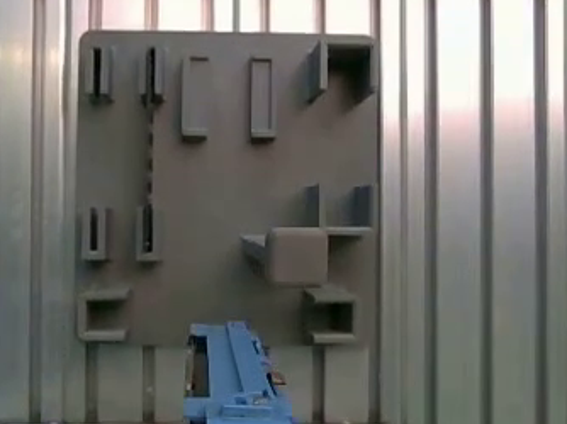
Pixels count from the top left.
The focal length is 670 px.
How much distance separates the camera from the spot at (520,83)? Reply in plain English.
Its depth is about 500 mm.

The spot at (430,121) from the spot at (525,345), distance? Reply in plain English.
My estimate is 172 mm.

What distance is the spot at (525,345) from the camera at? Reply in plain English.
Somewhere near 498 mm.

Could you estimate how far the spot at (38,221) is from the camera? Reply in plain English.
The depth is 449 mm.

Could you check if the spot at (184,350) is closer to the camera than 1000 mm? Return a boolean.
True

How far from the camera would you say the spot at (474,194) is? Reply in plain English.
The camera is 495 mm from the spot at (474,194).

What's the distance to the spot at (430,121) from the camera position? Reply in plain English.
Close to 492 mm.

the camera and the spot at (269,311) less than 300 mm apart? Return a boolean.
False

